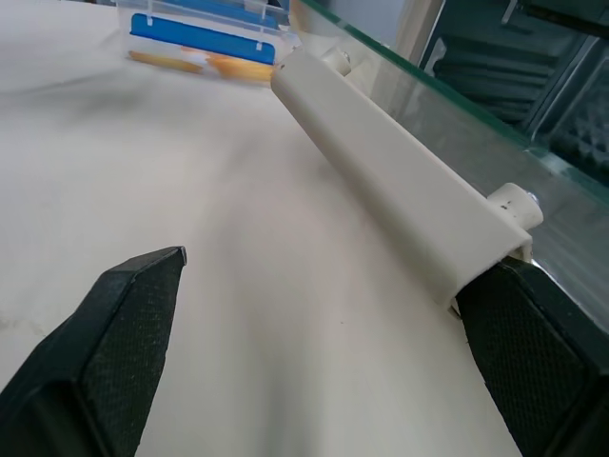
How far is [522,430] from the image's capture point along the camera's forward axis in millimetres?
68

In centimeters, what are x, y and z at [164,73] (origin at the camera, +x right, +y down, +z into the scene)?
(-15.1, -17.3, 41.7)

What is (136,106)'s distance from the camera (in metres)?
0.343

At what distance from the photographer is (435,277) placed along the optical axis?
0.083m

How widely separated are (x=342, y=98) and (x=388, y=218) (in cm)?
4.7

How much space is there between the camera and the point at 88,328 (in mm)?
60

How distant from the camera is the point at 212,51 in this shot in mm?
392

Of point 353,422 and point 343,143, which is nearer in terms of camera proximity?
point 343,143

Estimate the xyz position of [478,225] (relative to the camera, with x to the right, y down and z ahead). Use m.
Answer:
(0.038, -0.001, 0.079)

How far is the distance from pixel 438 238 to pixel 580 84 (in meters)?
0.418

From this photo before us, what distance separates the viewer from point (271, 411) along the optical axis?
16.0 cm

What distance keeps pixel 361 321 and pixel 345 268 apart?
1.58 inches

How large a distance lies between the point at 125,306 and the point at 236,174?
227mm

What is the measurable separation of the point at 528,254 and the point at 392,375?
0.417ft

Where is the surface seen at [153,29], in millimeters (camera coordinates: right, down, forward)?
(-144, -197, 368)

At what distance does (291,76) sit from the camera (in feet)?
0.450

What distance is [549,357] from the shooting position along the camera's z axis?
6.2 centimetres

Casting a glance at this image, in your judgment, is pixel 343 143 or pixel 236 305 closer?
pixel 343 143

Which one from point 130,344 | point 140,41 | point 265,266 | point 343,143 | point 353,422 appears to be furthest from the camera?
point 140,41

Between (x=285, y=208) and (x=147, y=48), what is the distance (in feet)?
0.874

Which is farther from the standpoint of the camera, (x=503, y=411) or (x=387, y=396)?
(x=387, y=396)

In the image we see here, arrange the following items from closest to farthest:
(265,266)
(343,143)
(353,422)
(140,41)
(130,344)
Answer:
1. (130,344)
2. (343,143)
3. (353,422)
4. (265,266)
5. (140,41)

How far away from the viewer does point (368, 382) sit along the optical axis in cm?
18.0
